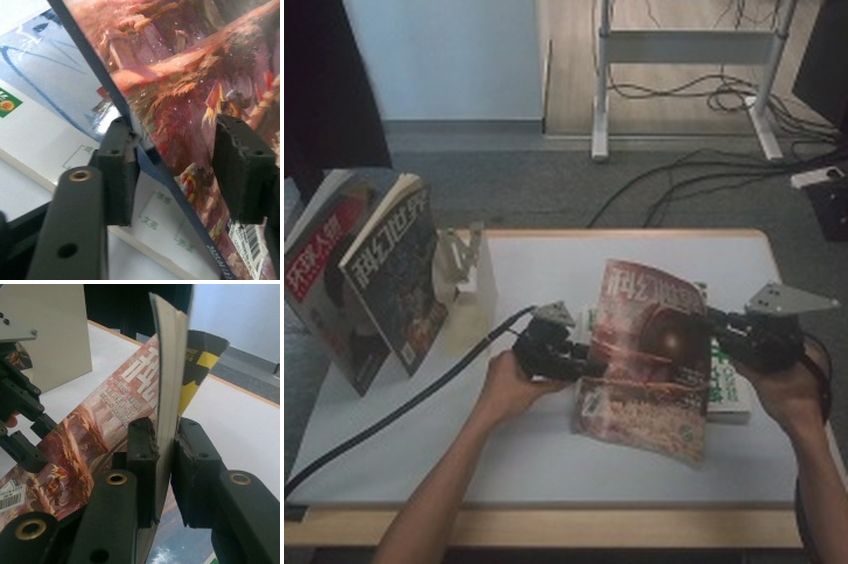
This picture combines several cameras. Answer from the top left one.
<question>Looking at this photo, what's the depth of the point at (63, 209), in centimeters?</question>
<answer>Depth: 6.2 cm.</answer>
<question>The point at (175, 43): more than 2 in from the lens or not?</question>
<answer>Yes</answer>
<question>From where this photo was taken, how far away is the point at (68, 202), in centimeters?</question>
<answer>Somewhere near 6.4 cm.</answer>
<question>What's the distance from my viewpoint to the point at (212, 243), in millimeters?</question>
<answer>I'd say 109 mm.</answer>
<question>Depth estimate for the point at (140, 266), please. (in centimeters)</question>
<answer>The point at (140, 266) sits about 13.0 cm away.</answer>
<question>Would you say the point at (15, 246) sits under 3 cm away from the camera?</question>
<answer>No</answer>
